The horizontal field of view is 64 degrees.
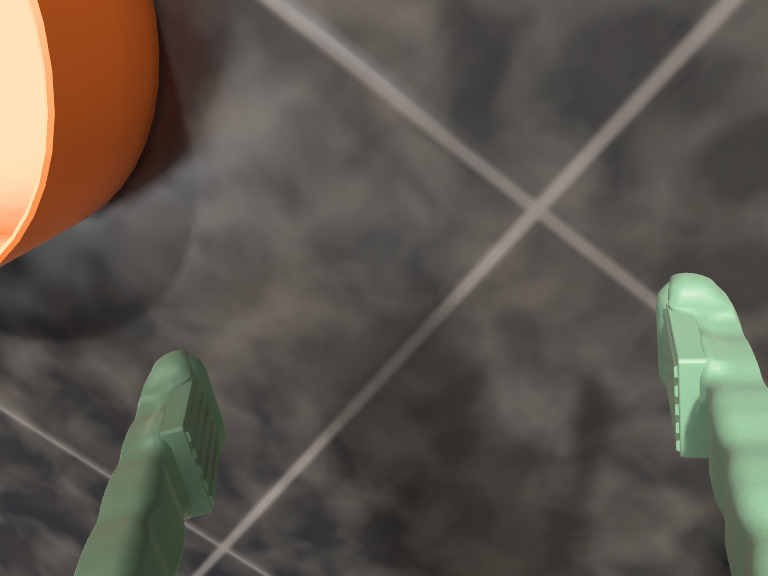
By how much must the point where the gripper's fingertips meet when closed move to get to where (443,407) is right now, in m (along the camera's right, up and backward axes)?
(0.025, -0.054, -0.208)

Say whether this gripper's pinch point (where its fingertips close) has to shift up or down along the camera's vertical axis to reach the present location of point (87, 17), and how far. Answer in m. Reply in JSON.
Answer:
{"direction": "up", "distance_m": 0.135}

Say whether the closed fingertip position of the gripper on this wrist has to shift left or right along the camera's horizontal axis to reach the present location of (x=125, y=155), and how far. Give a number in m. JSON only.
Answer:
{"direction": "left", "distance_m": 0.150}

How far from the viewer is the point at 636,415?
0.36 meters

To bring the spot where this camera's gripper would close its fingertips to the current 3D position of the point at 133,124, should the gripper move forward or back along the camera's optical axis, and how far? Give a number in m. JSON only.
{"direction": "forward", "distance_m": 0.138}

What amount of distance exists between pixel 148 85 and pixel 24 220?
94 millimetres

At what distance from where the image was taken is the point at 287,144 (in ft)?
1.07

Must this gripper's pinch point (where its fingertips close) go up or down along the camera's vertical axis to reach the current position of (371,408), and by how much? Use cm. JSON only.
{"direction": "down", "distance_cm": 5.6}

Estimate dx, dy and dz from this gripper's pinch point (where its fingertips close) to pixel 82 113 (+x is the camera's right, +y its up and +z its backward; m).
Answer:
(-0.144, 0.098, -0.091)

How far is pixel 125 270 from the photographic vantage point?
1.243 feet

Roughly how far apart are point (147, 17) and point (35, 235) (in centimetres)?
12.0

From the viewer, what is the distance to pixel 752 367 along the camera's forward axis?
12.3 centimetres

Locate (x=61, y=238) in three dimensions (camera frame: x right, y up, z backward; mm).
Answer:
(-200, 31, -377)

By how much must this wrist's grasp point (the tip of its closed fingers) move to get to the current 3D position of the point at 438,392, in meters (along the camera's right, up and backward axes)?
(0.022, -0.044, -0.204)

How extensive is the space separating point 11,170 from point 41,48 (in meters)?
0.15

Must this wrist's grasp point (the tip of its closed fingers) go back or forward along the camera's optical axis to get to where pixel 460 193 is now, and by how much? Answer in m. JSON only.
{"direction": "forward", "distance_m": 0.146}

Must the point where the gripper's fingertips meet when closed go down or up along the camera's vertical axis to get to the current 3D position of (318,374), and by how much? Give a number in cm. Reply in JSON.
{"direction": "down", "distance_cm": 3.4}

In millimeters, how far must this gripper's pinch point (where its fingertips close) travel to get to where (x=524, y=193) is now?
168

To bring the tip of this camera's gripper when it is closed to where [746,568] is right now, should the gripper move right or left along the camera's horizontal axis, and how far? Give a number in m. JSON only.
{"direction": "right", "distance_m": 0.043}

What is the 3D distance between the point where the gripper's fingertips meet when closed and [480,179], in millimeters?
165
